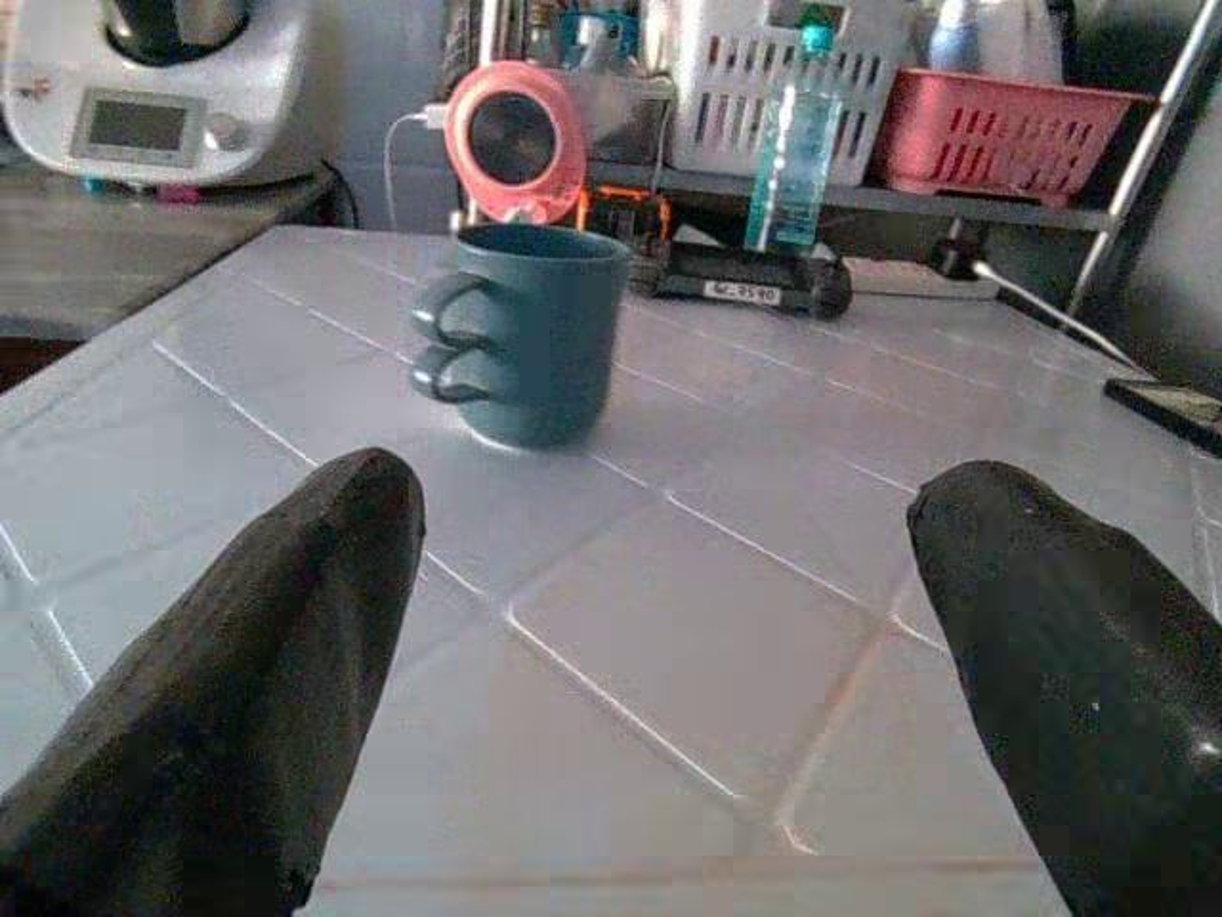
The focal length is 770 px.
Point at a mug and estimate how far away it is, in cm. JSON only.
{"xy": [537, 291], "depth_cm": 31.3}
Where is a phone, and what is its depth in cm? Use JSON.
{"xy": [1177, 409], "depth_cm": 50.1}
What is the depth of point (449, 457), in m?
0.349
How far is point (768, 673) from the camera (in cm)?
24.3
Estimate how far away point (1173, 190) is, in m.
0.828
